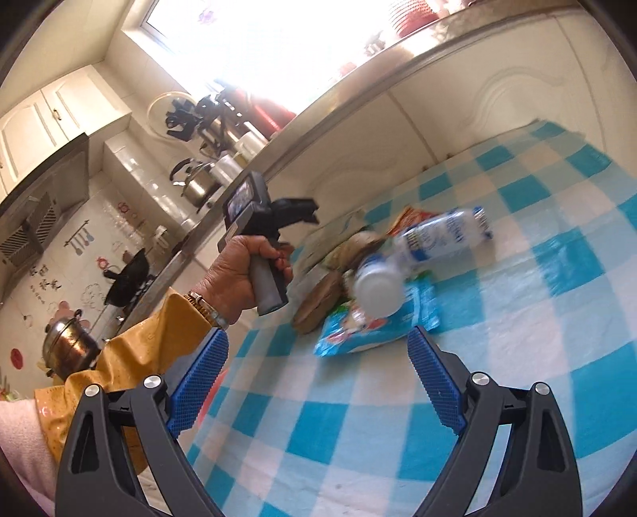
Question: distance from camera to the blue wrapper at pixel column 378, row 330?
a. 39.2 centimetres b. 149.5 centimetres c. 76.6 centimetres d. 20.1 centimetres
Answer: d

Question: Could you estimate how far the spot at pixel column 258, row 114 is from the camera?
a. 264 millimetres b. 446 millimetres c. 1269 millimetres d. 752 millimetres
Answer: d

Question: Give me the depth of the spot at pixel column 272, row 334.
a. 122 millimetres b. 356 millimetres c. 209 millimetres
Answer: b

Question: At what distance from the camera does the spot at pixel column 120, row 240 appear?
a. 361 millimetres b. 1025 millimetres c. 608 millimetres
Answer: b

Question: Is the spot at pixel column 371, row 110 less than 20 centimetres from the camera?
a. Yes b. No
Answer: b

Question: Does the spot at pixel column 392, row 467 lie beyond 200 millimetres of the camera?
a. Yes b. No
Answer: b

